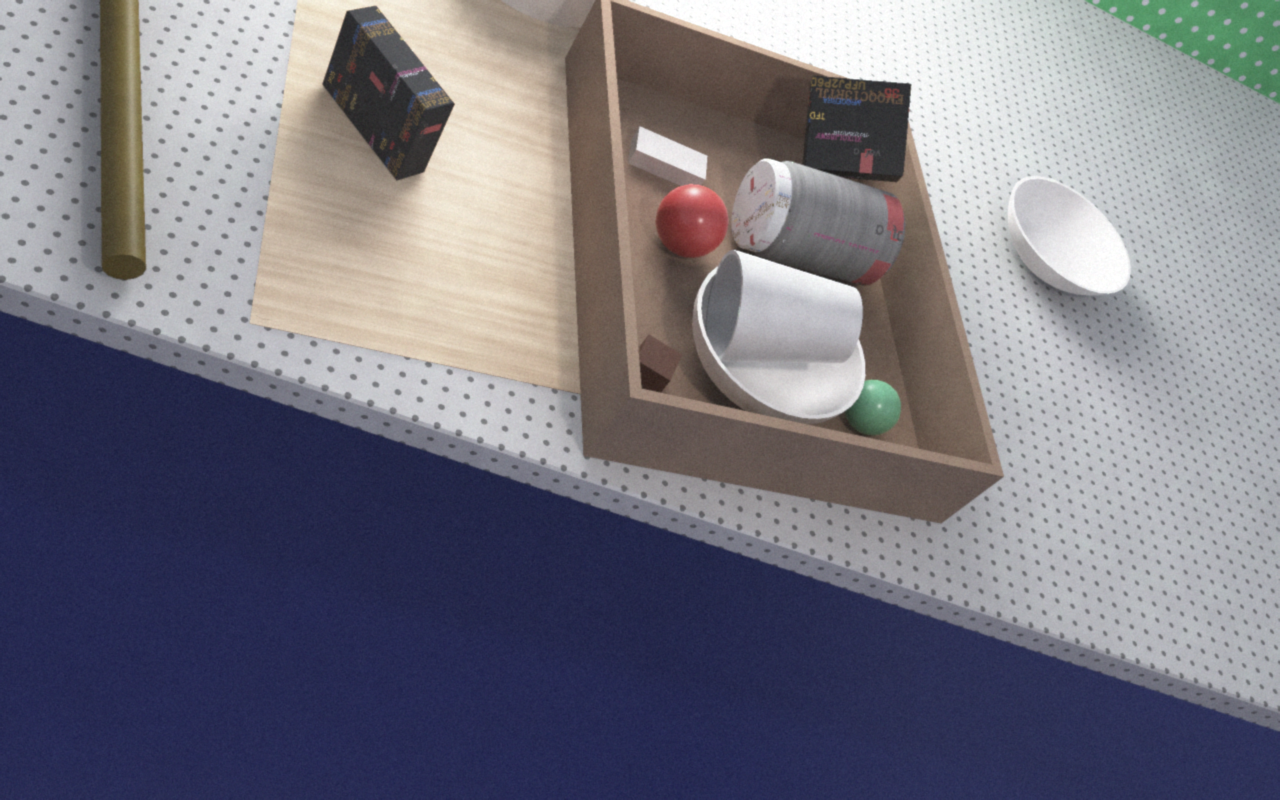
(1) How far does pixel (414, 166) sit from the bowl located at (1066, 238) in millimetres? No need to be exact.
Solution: Around 689 mm.
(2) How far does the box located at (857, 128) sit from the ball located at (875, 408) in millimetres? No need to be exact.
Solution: Around 240 mm.
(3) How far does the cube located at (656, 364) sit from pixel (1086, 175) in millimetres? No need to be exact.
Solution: Around 713 mm.
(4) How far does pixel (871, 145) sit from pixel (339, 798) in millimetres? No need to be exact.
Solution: Around 820 mm.
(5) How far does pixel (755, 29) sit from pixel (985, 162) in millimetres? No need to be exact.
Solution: Around 276 mm.
